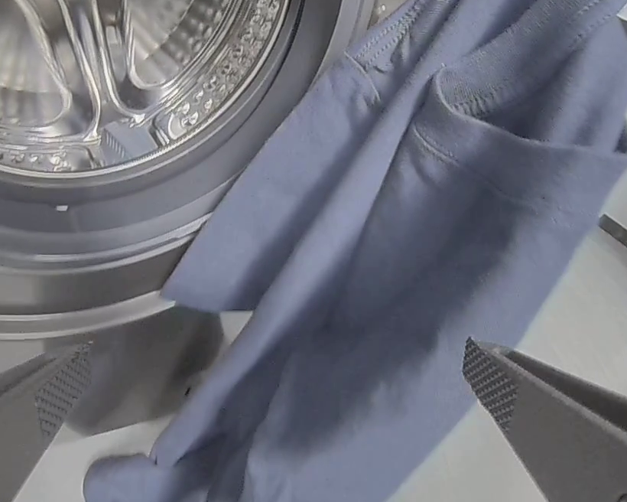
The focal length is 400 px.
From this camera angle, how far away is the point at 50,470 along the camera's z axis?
14.70 inches

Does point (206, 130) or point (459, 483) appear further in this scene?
point (459, 483)

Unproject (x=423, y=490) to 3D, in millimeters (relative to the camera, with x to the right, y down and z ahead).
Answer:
(166, 361, 563)

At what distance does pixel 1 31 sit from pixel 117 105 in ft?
0.59

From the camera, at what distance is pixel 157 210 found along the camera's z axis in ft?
0.86

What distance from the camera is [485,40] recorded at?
0.17m

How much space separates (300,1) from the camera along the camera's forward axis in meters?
0.25

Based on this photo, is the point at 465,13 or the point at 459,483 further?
the point at 459,483

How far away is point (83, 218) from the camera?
0.807ft

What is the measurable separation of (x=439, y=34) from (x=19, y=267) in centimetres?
27.3

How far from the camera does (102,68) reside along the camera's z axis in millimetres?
413

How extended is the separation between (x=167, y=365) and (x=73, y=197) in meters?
0.20

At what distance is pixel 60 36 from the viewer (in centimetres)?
34.9

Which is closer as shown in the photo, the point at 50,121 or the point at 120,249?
the point at 120,249

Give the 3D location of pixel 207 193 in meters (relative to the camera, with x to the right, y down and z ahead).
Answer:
(-0.075, -0.039, 0.272)

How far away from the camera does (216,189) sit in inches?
10.79

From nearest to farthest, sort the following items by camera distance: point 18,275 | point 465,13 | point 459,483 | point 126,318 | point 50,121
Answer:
point 465,13, point 18,275, point 126,318, point 50,121, point 459,483

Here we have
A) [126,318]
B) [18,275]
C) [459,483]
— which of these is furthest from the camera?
[459,483]

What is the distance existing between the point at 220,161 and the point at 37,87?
298 mm

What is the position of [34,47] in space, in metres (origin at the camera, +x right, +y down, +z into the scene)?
(-0.321, -0.218, 0.341)

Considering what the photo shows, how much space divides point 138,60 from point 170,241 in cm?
31.8

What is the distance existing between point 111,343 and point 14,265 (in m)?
0.12

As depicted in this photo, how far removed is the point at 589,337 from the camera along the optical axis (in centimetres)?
113.3
